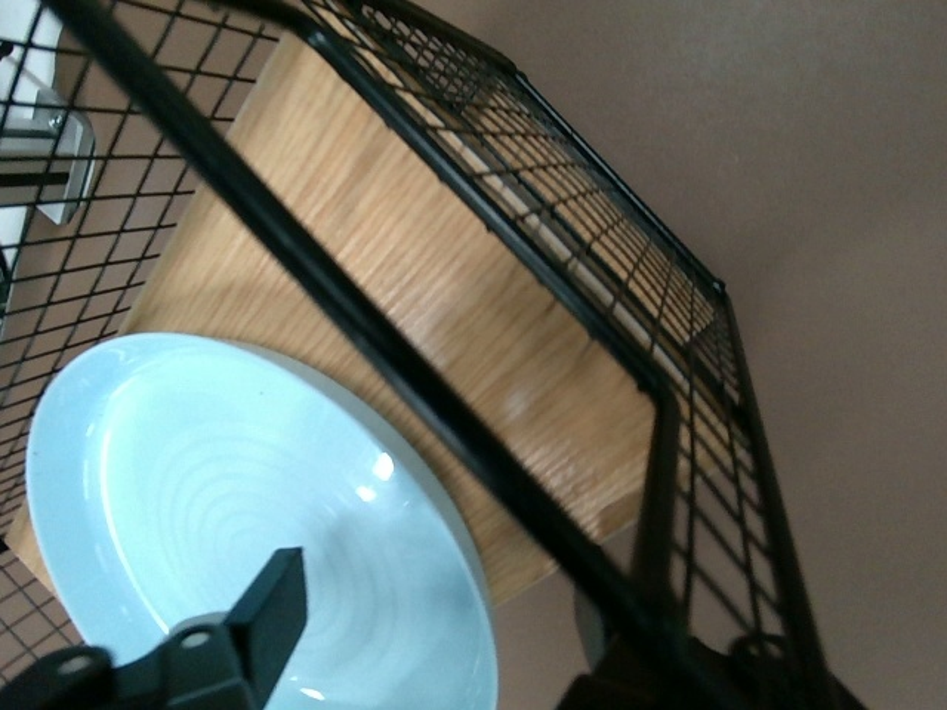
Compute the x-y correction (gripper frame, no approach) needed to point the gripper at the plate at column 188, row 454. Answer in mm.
In the gripper's own frame, pointing the fingers straight at the plate at column 188, row 454 calls for a shift of 87 millimetres left and 23 millimetres up.
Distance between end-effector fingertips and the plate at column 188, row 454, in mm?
Straight-line range from the fingertips to the plate at column 188, row 454: 96 millimetres.
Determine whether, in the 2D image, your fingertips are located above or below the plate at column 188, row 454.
The fingertips appear below the plate at column 188, row 454 in the 2D image.
